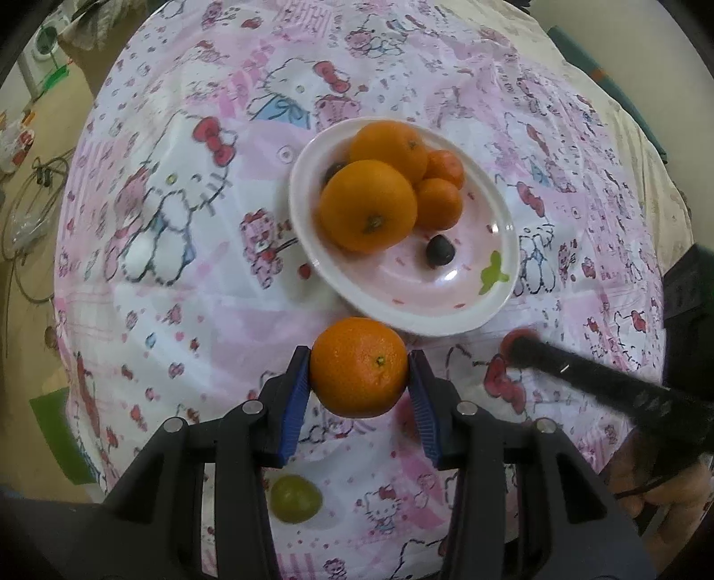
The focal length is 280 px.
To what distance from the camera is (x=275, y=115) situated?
193 mm

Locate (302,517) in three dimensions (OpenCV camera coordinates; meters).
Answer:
(-0.032, 0.131, 0.113)

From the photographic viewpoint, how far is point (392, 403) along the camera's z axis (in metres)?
0.107

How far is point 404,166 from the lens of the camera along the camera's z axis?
182mm

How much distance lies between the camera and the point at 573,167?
305mm

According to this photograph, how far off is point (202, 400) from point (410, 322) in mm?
133

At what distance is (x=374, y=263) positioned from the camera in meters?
0.196

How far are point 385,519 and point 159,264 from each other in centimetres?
21.6

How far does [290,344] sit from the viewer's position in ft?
0.533

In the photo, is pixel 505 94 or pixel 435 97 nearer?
pixel 435 97

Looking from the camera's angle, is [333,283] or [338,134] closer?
[333,283]

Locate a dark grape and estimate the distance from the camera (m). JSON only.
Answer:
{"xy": [440, 251], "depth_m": 0.199}

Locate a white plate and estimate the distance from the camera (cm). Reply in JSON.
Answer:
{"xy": [468, 314], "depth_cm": 18.3}

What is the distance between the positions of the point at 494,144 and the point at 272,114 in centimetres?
25.5

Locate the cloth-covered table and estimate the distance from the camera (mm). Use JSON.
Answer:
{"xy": [178, 290], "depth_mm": 136}

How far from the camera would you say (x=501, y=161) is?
10.60 inches

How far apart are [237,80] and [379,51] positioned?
0.694 ft

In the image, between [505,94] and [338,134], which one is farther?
[505,94]

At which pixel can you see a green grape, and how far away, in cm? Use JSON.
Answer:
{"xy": [296, 498], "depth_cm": 11.7}

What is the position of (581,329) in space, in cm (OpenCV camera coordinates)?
(25.4, 4.9, 23.5)

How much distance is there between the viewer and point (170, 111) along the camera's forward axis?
15.2cm
